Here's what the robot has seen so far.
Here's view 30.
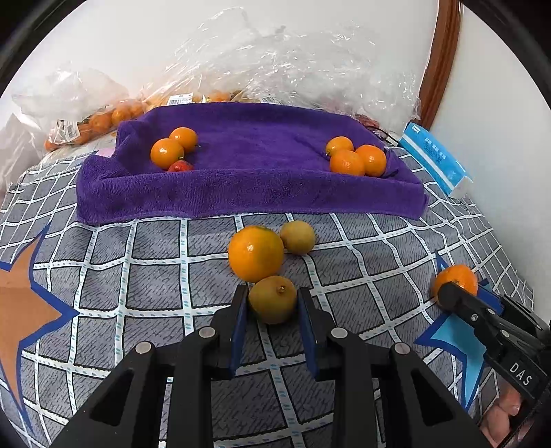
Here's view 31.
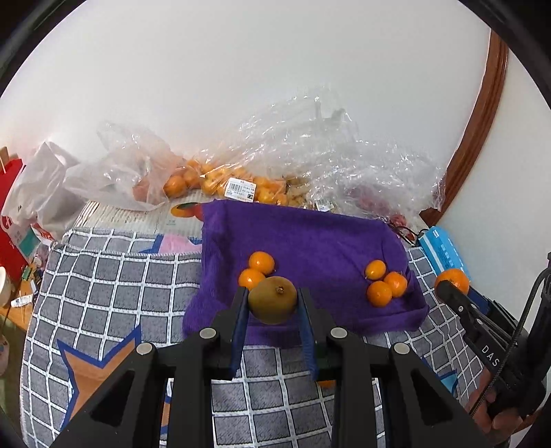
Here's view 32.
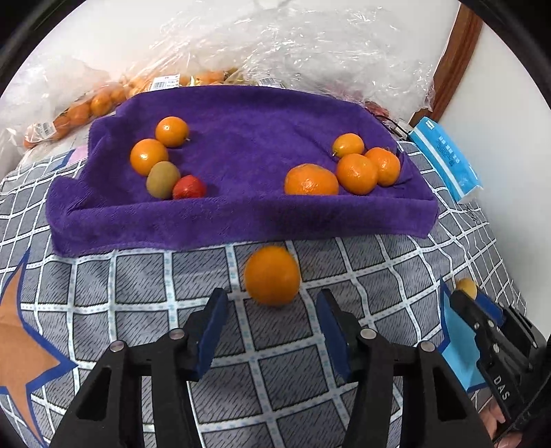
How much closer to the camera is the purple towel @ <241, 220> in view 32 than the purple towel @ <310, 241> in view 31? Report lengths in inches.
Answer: 8.9 inches
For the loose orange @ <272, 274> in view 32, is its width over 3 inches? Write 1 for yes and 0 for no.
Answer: 0
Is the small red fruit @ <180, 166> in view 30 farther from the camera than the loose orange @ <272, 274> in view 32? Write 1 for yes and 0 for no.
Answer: 1
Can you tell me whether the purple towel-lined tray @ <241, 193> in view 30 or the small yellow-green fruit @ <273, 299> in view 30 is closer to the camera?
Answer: the small yellow-green fruit
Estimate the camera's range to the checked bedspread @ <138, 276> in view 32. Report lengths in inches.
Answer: 4.6 inches
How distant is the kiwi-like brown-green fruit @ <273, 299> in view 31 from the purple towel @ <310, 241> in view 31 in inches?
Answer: 10.3 inches
